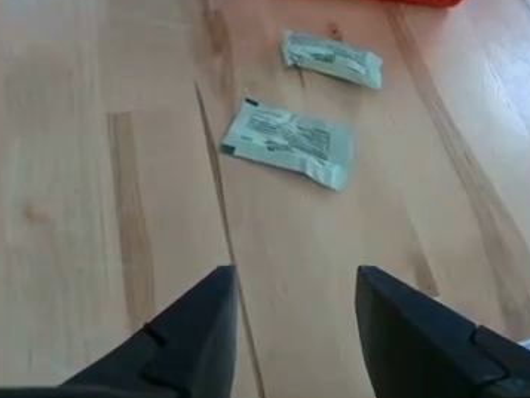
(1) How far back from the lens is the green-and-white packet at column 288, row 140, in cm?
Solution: 22.8
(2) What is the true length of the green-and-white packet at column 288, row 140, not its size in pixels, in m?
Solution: 0.059
